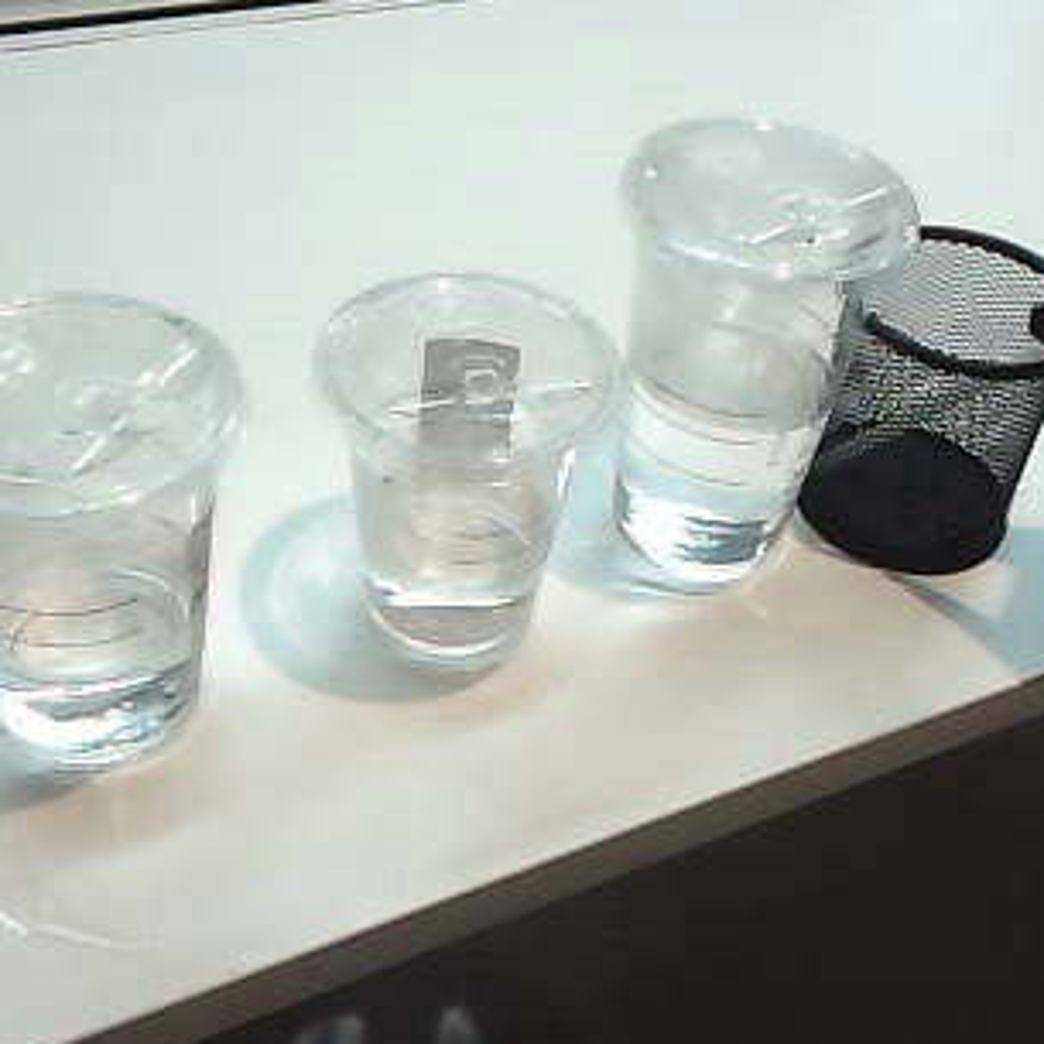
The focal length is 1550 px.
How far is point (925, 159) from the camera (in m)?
0.830
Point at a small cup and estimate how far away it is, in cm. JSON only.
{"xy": [59, 426], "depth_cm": 41.7}
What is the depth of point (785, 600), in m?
0.570
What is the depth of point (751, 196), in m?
0.498
